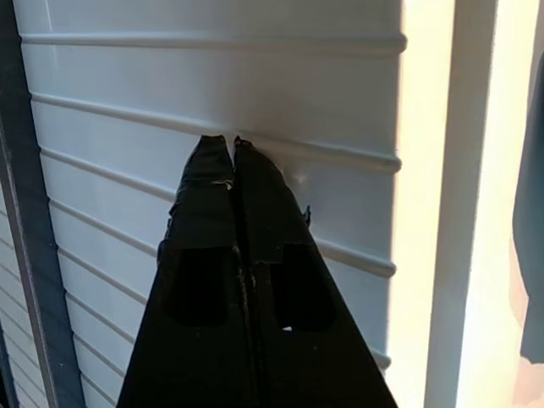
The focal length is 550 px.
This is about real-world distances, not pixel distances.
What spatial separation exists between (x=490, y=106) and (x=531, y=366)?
0.353 feet

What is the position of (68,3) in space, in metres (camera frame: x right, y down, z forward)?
(-0.077, -0.076, 0.195)

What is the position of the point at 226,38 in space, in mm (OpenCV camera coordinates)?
(-12, -43, 142)

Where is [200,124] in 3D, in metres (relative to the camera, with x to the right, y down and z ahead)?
(-0.021, -0.023, 0.159)

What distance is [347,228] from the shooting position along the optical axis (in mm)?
132

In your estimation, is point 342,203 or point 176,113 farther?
point 176,113

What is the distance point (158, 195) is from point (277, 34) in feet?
0.255

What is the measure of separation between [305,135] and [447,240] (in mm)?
44

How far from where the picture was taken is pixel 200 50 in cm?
15.1

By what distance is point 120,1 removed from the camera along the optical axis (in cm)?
17.1

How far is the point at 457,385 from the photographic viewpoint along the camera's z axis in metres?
0.159

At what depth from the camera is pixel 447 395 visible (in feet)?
0.527

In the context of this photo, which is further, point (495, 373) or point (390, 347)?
point (495, 373)

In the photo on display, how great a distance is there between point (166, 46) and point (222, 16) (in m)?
0.028

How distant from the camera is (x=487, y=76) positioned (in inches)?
4.96

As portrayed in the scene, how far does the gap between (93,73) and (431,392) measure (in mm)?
153

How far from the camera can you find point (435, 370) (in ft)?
0.521

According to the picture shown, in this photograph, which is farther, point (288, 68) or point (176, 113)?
point (176, 113)

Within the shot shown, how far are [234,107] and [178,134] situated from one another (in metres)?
0.029

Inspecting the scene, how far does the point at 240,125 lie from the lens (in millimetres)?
146

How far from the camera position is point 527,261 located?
0.557ft
